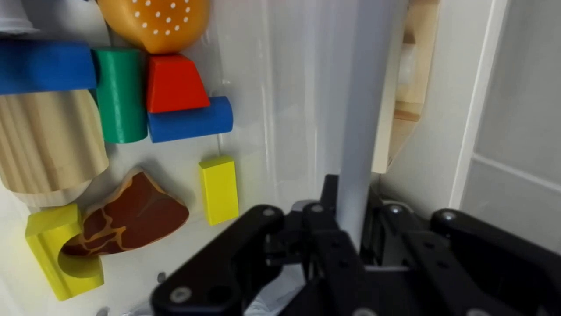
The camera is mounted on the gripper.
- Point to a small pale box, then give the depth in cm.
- [416, 87], 33.4 cm
